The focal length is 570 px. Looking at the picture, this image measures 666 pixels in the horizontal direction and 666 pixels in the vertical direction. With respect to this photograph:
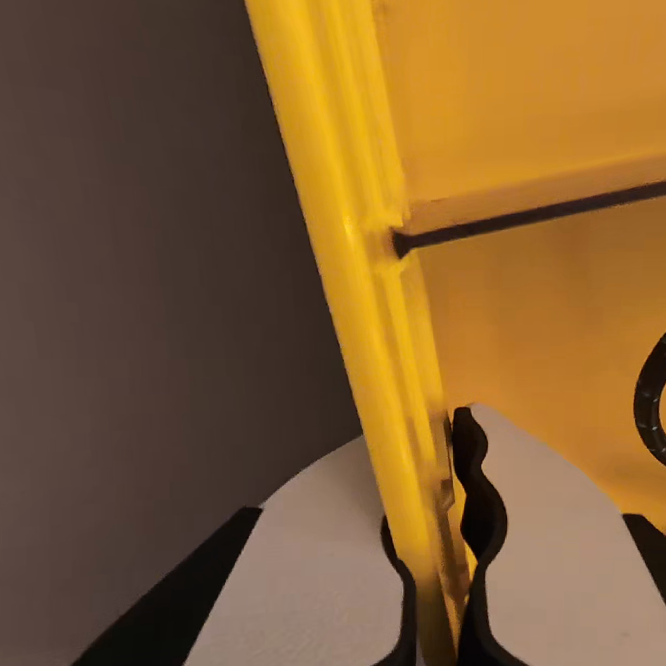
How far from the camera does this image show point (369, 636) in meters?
0.067

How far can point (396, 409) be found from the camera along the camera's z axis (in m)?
0.083

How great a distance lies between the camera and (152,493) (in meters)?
0.200

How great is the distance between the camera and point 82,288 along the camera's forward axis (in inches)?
7.28

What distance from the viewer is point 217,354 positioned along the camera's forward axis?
18.5 cm

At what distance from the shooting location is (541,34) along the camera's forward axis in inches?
5.84

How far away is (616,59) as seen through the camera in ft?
0.481

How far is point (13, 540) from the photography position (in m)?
0.212

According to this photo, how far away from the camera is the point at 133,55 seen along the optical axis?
0.168 m
